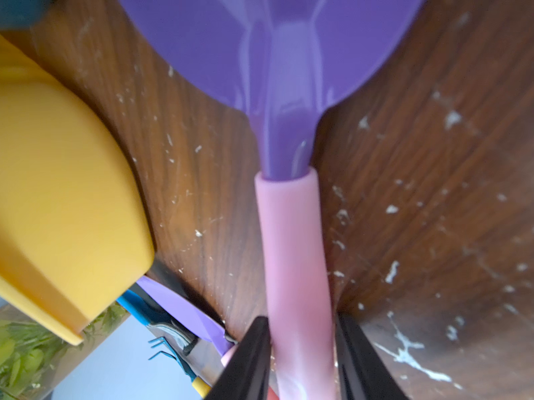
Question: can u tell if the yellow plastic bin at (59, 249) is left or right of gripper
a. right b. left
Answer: b

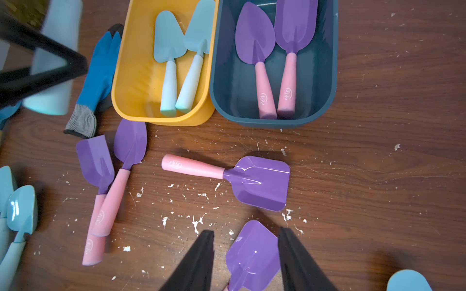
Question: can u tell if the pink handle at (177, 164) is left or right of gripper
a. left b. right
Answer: a

